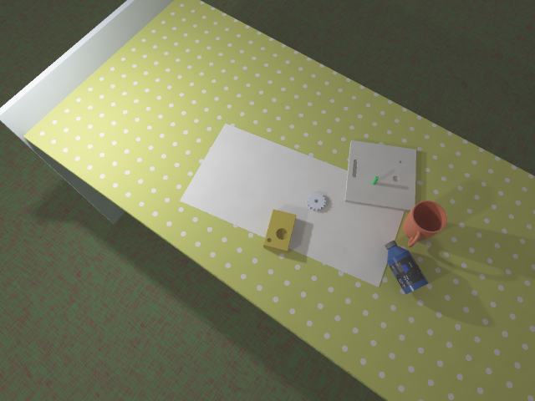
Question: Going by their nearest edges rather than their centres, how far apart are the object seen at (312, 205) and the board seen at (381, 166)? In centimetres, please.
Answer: 5.5 cm

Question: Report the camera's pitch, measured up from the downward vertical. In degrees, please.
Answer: 23 deg

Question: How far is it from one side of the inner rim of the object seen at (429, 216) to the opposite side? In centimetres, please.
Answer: 8.3 cm

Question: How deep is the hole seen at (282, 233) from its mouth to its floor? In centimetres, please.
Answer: 1.2 cm

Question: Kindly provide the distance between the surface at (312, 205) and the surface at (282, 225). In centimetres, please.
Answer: 11.1 cm

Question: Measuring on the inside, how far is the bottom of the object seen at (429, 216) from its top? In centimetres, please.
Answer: 9.9 cm

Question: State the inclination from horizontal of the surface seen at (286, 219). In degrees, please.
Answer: 0 deg

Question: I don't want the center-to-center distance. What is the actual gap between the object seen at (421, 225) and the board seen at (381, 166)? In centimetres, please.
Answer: 1.2 cm

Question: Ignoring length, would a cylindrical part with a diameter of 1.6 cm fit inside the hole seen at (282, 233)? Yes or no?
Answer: Yes

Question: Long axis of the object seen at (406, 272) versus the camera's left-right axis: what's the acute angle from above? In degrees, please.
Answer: 66 deg

